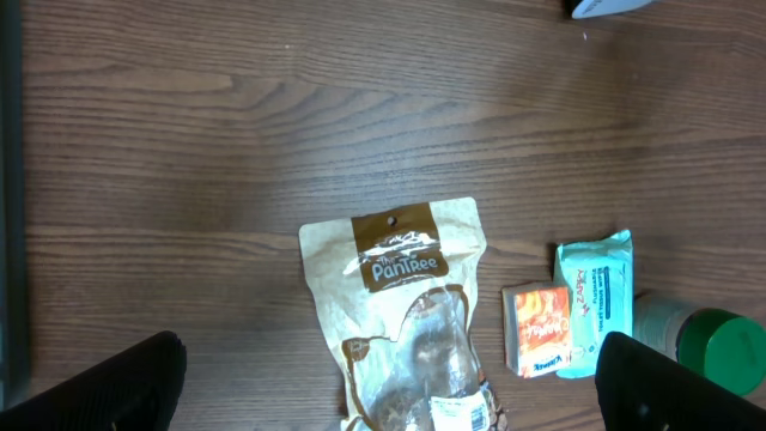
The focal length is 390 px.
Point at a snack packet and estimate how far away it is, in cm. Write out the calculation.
Pixel: (391, 259)
Edges: (323, 333), (472, 315)
Size in the image = √((472 - 323)² + (333 - 315)²) = 150 px
True size ≈ 12.8 cm
Distance = focal length × true size / size in the image = 390 × 12.8 / 150 = 33.3 cm
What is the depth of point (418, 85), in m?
0.331
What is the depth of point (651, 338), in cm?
34.5
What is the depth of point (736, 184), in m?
0.402
